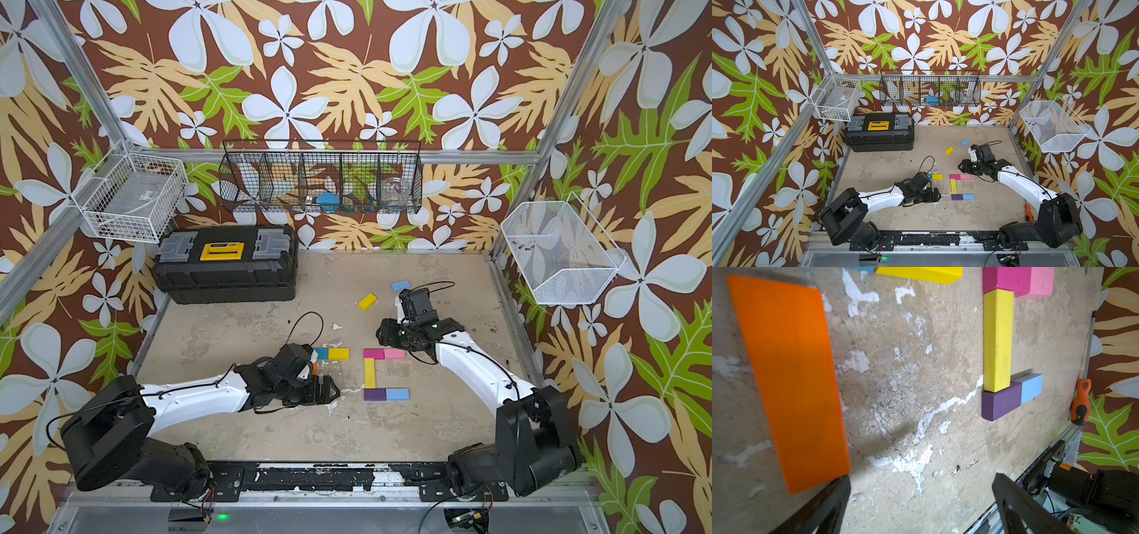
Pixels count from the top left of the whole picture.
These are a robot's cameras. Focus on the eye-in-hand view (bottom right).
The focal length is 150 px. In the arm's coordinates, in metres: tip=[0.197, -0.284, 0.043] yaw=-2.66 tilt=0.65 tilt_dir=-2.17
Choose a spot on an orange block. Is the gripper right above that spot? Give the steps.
Orange block: at (790, 382)
Going straight down, the gripper lands at: (901, 457)
Offset right in the picture: about -0.059 m
Offset up in the picture: about 0.061 m
Picture right, in the arm's axes = (cos(yaw), sin(yaw)) = (cos(-2.66), sin(-2.66)) = (-0.886, -0.463)
Picture up, in the arm's axes = (-sin(yaw), cos(yaw)) = (0.463, -0.886)
Move = offset right * picture right + offset up * picture up = -0.059 * (-0.886, -0.463) + 0.061 * (0.463, -0.886) = (0.081, -0.027) m
Target = tip + move = (0.197, -0.284) + (0.081, -0.027) = (0.278, -0.311) m
Distance to move = sqrt(0.081^2 + (-0.027)^2) = 0.085 m
Lined up (within 0.02 m)? 0.085 >= 0.02, so no
